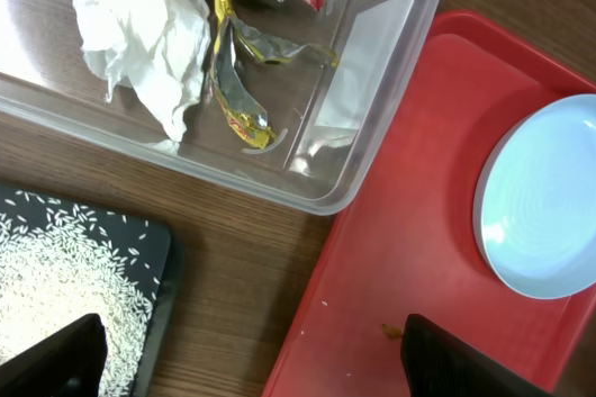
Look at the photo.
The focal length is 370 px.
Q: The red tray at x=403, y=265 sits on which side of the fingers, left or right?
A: right
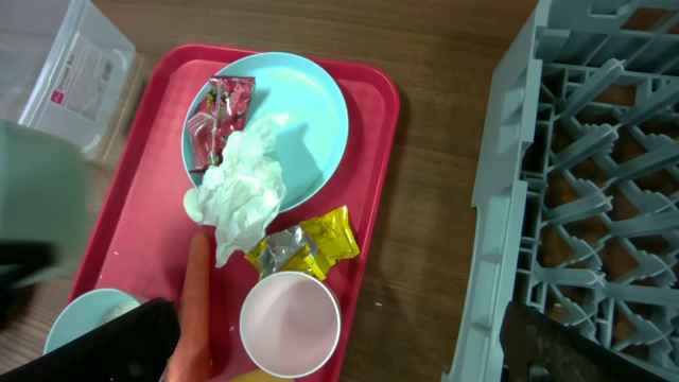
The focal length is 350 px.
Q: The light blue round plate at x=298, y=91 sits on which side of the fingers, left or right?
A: left
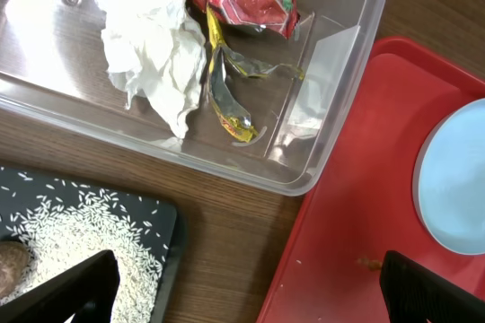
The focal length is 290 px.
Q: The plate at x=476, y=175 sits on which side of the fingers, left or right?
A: right
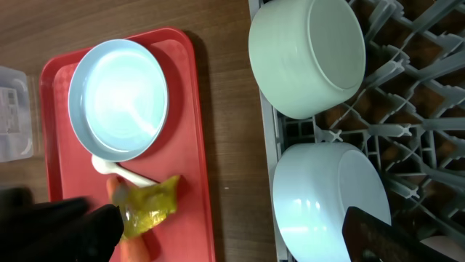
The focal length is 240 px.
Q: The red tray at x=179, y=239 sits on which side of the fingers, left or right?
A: left
